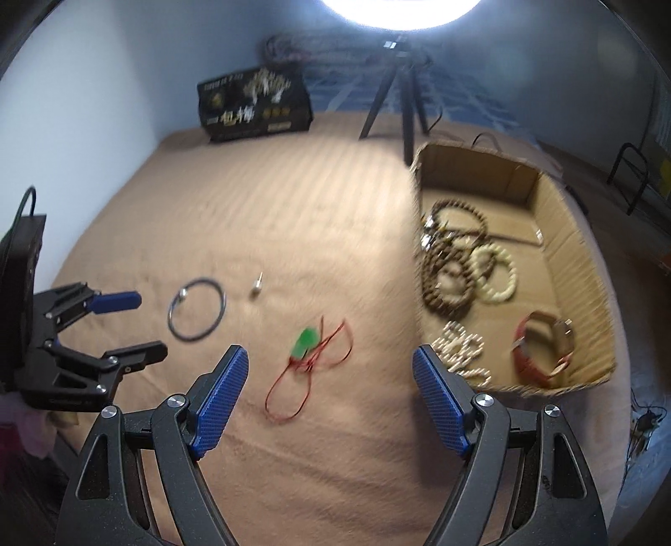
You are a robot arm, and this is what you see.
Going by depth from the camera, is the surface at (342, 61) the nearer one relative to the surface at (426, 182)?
Nope
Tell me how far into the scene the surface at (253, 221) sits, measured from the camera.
About 0.301 m
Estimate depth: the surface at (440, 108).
About 0.532 m
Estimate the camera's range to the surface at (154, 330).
About 0.226 m
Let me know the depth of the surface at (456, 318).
About 0.192 m
